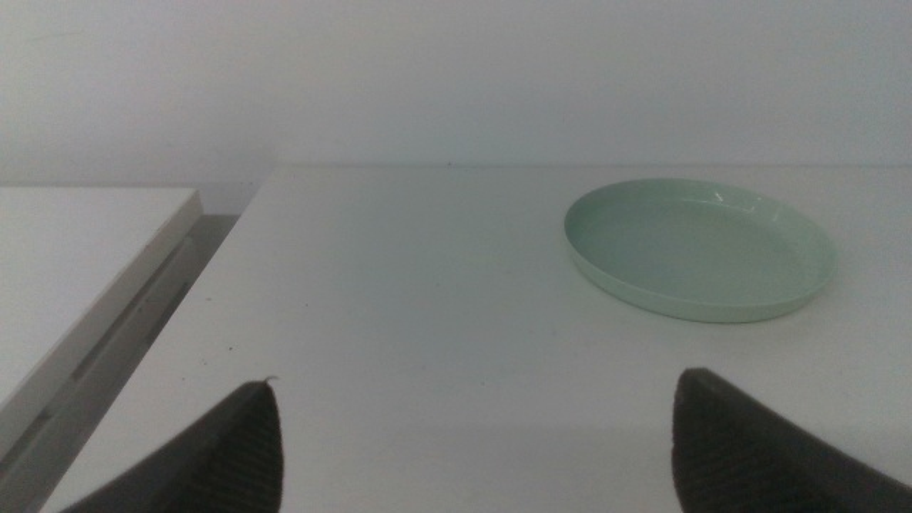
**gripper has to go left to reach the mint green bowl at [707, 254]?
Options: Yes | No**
No

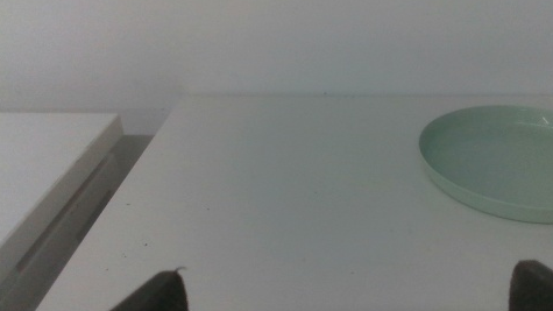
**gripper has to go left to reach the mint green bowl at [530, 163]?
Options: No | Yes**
No

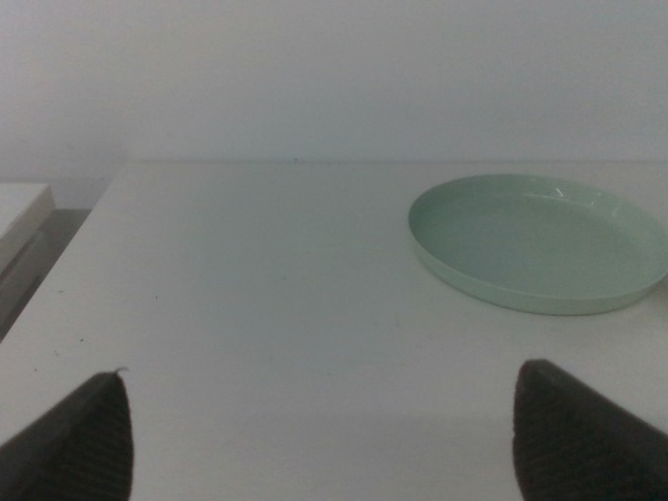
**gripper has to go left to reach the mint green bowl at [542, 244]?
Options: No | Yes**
No

